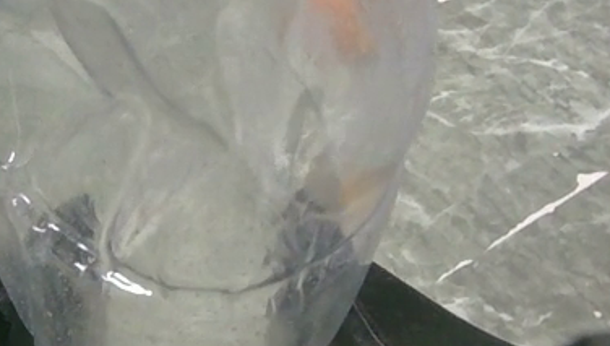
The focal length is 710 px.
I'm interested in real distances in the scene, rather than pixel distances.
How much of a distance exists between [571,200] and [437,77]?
5.02 inches

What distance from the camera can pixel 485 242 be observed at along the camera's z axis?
0.49 m

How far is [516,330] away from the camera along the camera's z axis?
468 millimetres

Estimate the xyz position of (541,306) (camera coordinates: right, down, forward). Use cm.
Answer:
(14.8, 8.4, 47.4)

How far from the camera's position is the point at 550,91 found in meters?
0.53

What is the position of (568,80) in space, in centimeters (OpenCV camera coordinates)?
(19.1, -6.9, 53.8)

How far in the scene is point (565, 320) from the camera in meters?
0.47

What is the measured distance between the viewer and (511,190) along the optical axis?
0.51 meters

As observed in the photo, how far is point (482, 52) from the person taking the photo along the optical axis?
55.0cm

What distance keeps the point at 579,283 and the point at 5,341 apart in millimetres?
450

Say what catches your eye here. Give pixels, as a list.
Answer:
- clear bottle (171, 64)

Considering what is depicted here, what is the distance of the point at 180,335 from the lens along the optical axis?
0.07 m

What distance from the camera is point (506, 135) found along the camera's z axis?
0.52 metres
